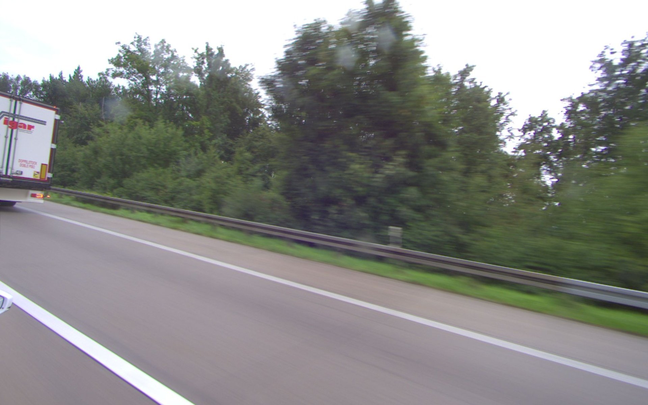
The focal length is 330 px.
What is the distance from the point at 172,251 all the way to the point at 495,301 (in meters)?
7.77

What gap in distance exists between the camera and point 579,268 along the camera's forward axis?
389 inches

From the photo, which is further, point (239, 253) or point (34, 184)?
point (34, 184)

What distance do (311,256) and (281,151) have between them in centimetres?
840

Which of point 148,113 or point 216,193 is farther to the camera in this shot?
point 148,113

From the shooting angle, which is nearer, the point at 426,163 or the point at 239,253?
the point at 239,253

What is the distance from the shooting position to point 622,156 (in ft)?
35.9

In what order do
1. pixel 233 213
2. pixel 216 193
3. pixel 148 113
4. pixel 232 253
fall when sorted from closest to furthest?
1. pixel 232 253
2. pixel 233 213
3. pixel 216 193
4. pixel 148 113

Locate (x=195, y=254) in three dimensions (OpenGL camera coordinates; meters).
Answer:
(-3.31, -1.04, -8.49)

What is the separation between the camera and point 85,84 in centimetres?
1233

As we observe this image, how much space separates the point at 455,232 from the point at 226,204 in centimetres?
1365

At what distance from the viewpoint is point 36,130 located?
11.6 m

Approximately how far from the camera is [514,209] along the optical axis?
13.3 metres

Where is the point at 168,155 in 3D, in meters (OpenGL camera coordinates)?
(-12.65, 4.37, -26.85)

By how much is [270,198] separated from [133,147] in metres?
15.6

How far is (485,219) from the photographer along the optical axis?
1323 cm

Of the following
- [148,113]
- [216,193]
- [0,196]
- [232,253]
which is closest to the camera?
[232,253]

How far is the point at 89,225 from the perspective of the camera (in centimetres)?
1122

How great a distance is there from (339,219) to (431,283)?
19.4 ft

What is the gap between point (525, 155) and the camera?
14.3m

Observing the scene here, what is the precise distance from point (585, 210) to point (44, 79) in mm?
18696

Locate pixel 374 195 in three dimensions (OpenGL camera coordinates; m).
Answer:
(1.90, 0.60, -12.94)

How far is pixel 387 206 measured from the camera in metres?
13.2
